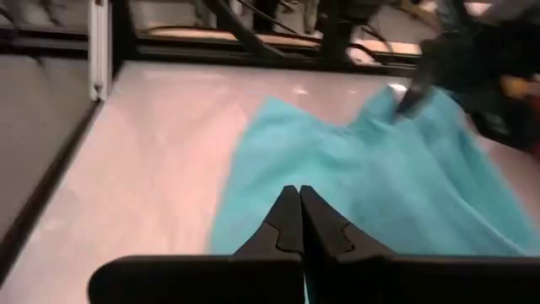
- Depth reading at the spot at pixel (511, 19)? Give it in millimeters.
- 200 millimetres
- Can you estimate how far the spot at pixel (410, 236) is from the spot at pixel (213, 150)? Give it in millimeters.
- 227 millimetres
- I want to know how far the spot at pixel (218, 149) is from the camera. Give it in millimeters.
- 329 millimetres
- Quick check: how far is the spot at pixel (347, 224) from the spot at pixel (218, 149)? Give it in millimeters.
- 271 millimetres
